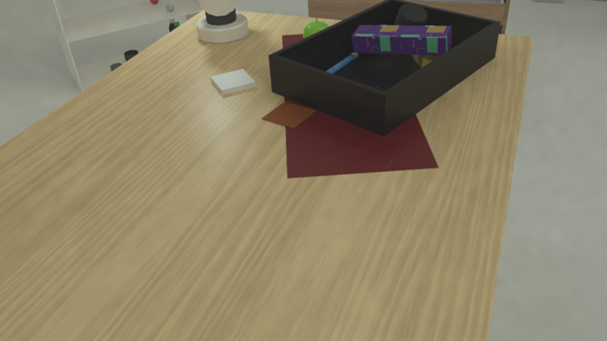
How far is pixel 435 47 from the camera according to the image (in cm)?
102.7

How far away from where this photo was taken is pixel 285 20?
4.436 ft

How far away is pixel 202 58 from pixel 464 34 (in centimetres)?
55.3

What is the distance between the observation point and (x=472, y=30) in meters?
1.111

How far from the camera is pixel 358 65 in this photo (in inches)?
43.90

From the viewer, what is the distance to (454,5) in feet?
6.545

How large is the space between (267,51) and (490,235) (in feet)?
2.266

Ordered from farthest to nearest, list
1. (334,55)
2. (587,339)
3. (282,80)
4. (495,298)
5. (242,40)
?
(495,298)
(587,339)
(242,40)
(334,55)
(282,80)

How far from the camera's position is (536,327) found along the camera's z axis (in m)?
1.387

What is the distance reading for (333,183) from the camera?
803 mm

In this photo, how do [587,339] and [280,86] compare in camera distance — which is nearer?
[280,86]

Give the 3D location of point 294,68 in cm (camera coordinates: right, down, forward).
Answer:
(-1.6, -17.9, 97.1)

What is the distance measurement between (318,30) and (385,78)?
202mm

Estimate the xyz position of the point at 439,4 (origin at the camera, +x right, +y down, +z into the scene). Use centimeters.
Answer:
(49.4, -60.5, 200.6)

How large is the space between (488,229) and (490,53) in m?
0.512

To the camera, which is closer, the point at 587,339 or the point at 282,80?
the point at 282,80

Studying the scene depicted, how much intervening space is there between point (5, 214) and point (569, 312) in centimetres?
131.1

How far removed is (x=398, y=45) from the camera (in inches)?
41.53

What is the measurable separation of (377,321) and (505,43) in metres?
0.800

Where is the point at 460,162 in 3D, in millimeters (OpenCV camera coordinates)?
(235, -12, 828)

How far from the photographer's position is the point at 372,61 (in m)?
1.127

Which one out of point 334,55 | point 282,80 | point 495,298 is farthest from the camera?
point 495,298
